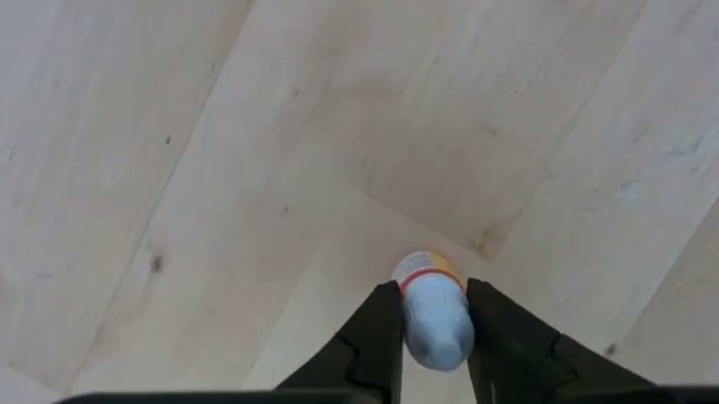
(1) Seen from the camera, which is farther off, the tiny whitish dropper bottle at (x=434, y=324) or pixel (x=703, y=360)?
1) pixel (x=703, y=360)
2) the tiny whitish dropper bottle at (x=434, y=324)
Solution: 1)
(2) distance camera pixel (x=153, y=183)
1) 64 millimeters
2) 288 millimeters
3) 136 millimeters
4) 610 millimeters
Solution: 3)
(3) Estimate how far pixel (x=176, y=31) lies from the tiny whitish dropper bottle at (x=434, y=324) in the physical scene.
1) 70 millimeters
2) 109 millimeters
Solution: 2)
(4) Report the depth value at pixel (x=183, y=313).
1) 139 millimeters
2) 240 millimeters
Solution: 1)
(5) What distance separates pixel (x=176, y=31) from the camera?
1) 64 millimeters
2) 130 millimeters
Solution: 2)
(6) I'd like the distance from the camera to pixel (x=700, y=220).
1) 175 millimeters
2) 254 millimeters
3) 83 millimeters
4) 121 millimeters
Solution: 4)
(7) Not the pixel distance, the real one: how far is pixel (x=703, y=360) from pixel (x=129, y=16)?
1) 34 millimeters
2) 201 millimeters
3) 61 millimeters
4) 111 millimeters
Solution: 2)
(8) Is the gap between the camera and pixel (x=112, y=287) smaller than 60 millimeters?
1) Yes
2) No
Solution: 2)
